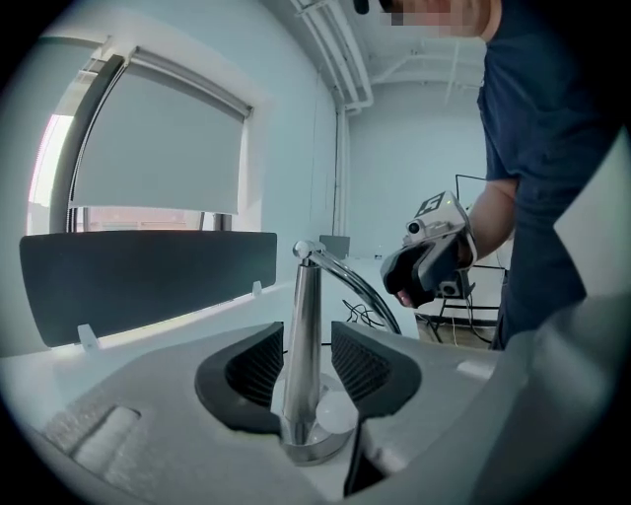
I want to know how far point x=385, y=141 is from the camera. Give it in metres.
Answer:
Looks like 1.515 m.
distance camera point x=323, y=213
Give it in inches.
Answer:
It's roughly 52.5 in from the lens.
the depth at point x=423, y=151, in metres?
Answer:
Its depth is about 1.345 m.
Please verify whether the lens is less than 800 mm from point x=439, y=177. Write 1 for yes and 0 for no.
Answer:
0
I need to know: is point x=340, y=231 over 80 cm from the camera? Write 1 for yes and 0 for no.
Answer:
1
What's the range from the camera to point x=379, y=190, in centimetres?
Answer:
Maybe 160.9 cm.
